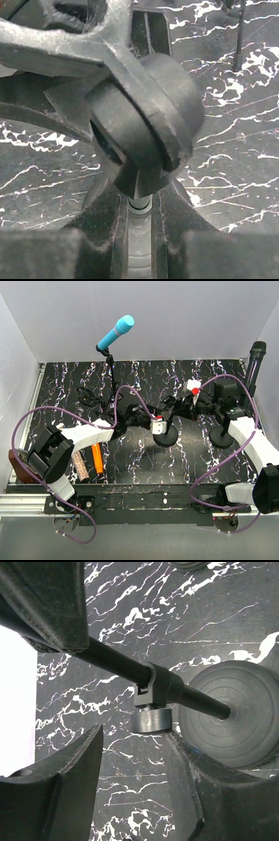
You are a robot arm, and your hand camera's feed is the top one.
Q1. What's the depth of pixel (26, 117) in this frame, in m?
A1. 0.190 m from the camera.

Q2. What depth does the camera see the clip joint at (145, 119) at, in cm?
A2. Looks like 6.9 cm.

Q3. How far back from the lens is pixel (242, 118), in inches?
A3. Looks like 15.3 in.

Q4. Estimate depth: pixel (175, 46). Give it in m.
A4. About 0.424 m from the camera.

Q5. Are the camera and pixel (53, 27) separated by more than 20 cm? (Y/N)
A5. N

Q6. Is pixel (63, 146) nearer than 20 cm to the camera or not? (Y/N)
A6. N

